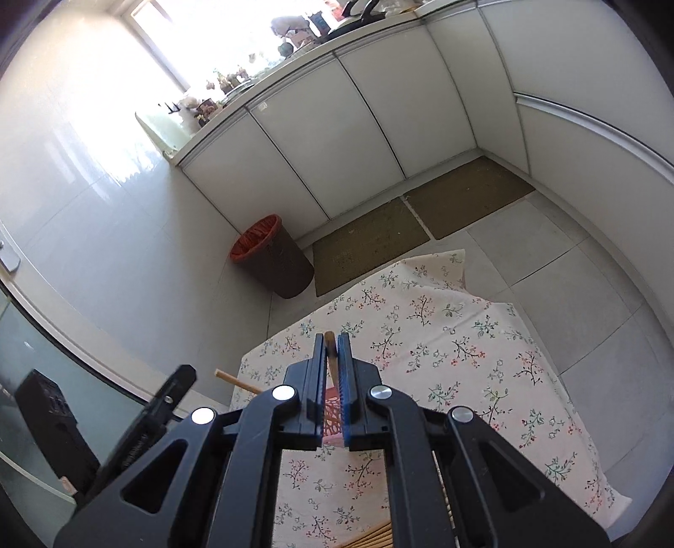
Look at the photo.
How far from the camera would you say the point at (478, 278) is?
698 mm

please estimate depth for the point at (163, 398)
146 mm

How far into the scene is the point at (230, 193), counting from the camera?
1059 mm

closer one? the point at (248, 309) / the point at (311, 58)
the point at (311, 58)

